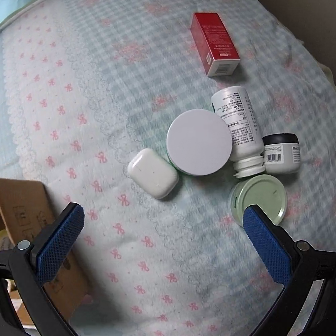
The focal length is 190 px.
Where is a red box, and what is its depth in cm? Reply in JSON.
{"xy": [214, 43], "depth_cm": 22.7}
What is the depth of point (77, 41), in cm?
27.0
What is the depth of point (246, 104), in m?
0.206
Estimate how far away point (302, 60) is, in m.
0.261
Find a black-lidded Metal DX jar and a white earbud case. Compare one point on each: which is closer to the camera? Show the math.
Black-lidded Metal DX jar: pixel (281, 153), depth: about 19.4 cm
White earbud case: pixel (153, 173), depth: about 21.9 cm
Depths: 19.4 < 21.9
Closer to the camera: black-lidded Metal DX jar
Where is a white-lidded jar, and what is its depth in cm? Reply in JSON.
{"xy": [199, 142], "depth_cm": 19.0}
